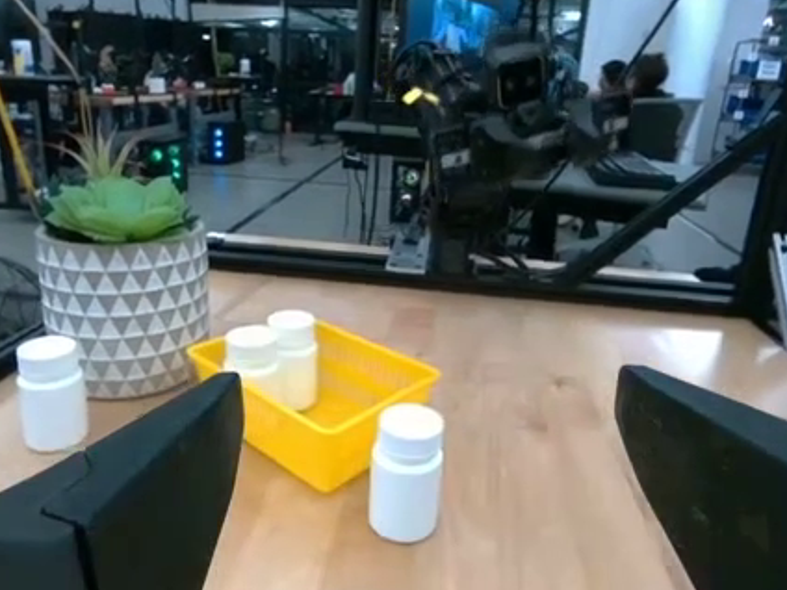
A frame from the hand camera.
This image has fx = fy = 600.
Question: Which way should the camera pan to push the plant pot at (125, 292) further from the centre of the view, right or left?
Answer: Right.

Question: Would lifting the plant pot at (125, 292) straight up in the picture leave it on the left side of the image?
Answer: Yes.

